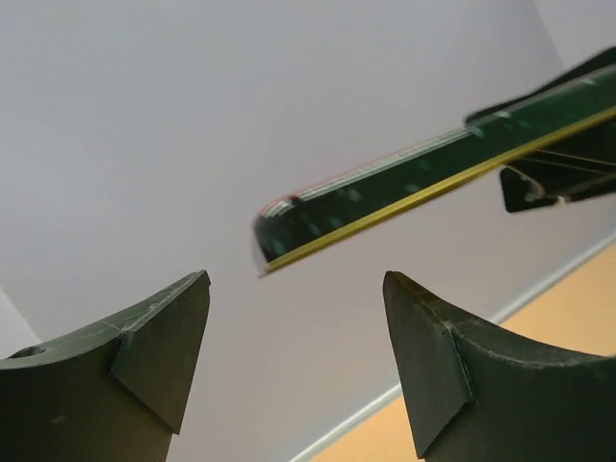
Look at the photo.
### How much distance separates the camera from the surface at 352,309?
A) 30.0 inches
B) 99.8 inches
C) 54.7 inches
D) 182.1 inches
A

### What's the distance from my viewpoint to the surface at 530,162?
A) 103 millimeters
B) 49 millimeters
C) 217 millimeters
C

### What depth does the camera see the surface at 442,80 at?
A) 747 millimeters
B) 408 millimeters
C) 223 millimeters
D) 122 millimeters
A

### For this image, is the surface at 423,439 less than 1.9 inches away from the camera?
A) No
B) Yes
A

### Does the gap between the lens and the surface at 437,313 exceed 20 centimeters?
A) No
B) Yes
A

